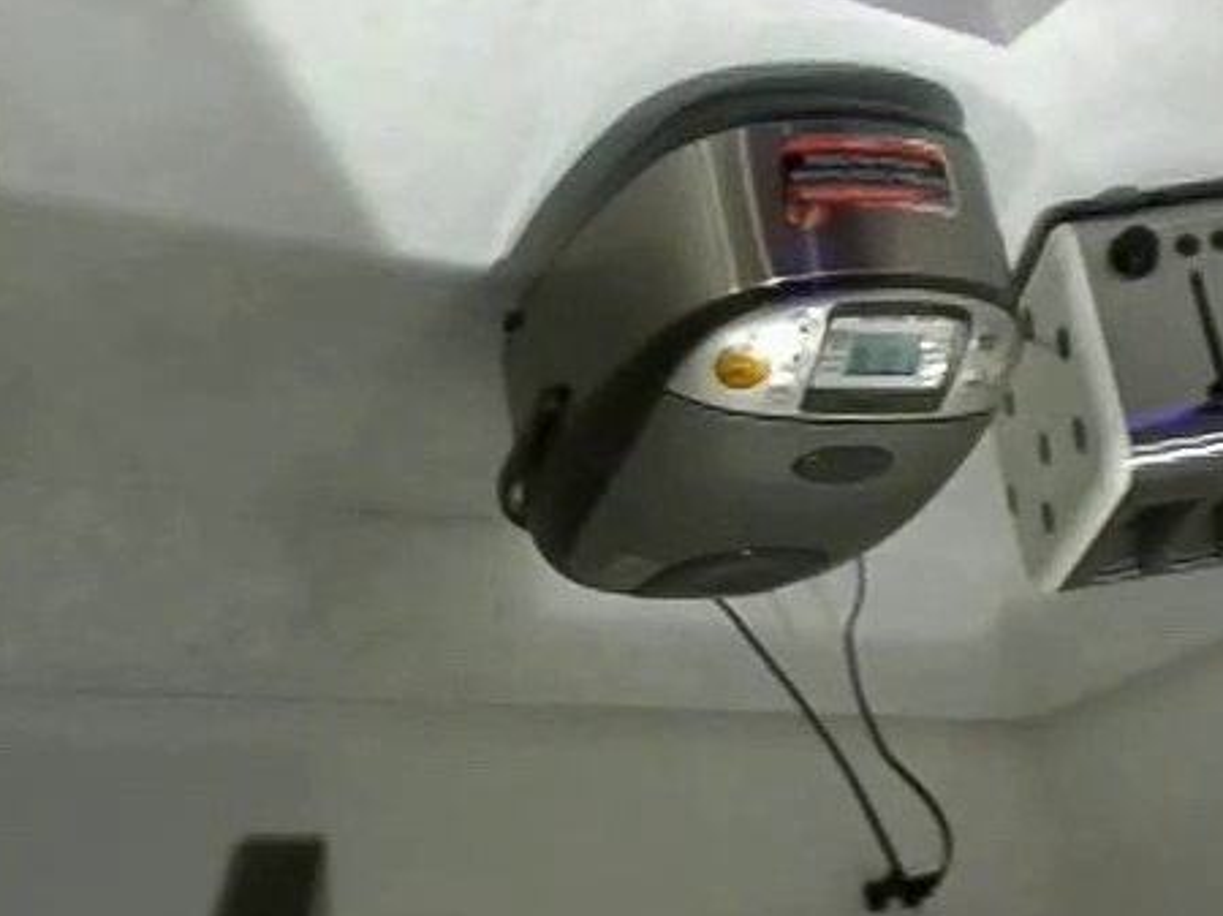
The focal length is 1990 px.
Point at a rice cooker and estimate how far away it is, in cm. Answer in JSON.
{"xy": [762, 341], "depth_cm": 99.4}
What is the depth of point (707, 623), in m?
1.71
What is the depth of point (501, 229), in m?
1.16
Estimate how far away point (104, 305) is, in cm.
117.2
